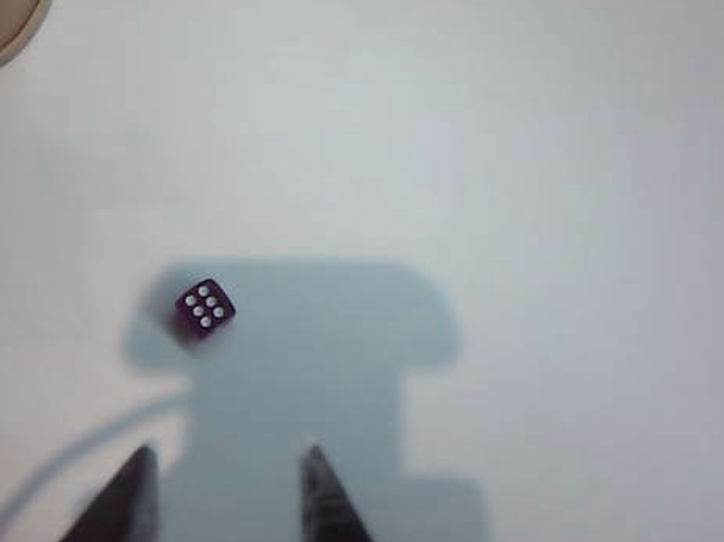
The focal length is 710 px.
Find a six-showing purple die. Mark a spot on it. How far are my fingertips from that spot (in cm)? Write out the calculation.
Where the fingertips would meet: pixel (230, 446), depth ≈ 9.6 cm
Six-showing purple die: pixel (205, 308), depth ≈ 18.1 cm
Ahead = object depth - fingertip depth = 18.1 - 9.6 = 8.5 cm
Right of the fingertips ≈ -1.4 cm
Down from the fingertips ≈ -0.2 cm
Straight-line distance = sqrt(ahead^2 + right^2 + down^2) = sqrt(8.5^2 + (-1.4)^2 + (-0.2)^2) = 8.6 cm
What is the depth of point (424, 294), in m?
0.200
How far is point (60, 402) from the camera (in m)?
0.182
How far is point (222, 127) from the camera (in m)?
0.209
